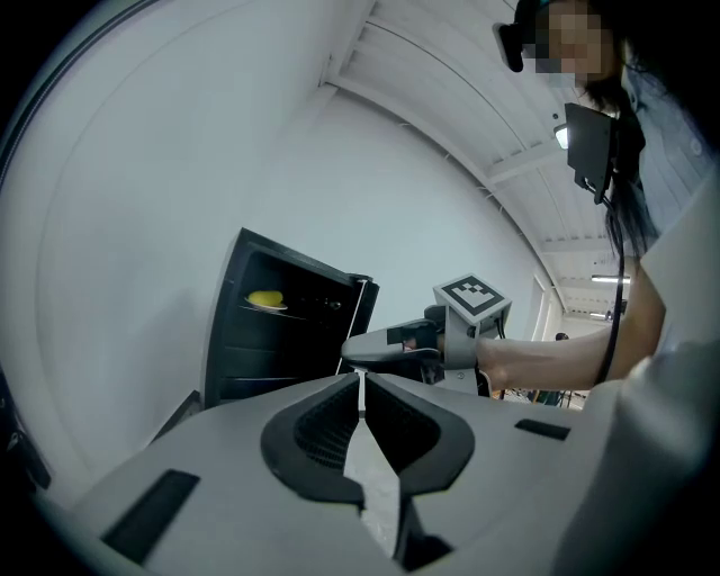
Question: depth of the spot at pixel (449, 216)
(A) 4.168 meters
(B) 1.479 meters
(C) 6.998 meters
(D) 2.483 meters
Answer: (B) 1.479 meters

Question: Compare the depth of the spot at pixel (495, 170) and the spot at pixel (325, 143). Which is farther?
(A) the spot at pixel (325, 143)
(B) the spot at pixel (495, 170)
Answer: (B) the spot at pixel (495, 170)

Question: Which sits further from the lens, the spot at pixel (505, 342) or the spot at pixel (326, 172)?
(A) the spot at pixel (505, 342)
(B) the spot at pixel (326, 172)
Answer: (B) the spot at pixel (326, 172)

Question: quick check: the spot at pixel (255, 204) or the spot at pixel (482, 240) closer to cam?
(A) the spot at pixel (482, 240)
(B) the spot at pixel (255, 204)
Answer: (B) the spot at pixel (255, 204)

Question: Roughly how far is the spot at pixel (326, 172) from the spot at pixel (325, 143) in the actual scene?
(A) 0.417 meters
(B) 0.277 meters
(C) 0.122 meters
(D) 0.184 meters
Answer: (B) 0.277 meters

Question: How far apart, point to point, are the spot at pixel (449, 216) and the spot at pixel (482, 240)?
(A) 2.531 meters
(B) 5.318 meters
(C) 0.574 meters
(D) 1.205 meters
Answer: (C) 0.574 meters

